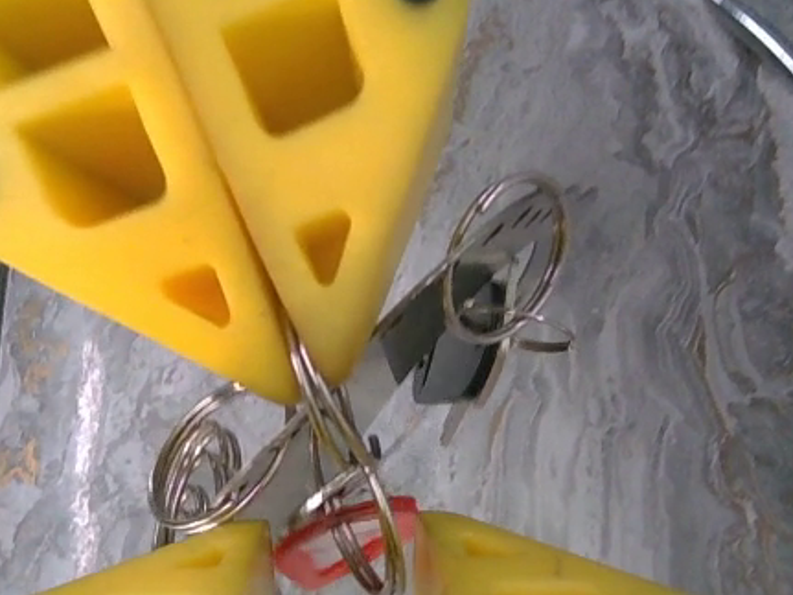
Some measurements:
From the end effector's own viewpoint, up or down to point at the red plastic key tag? down
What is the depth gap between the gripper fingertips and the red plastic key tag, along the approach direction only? approximately 0.6 in
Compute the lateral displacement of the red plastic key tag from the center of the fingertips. 0.2 in left
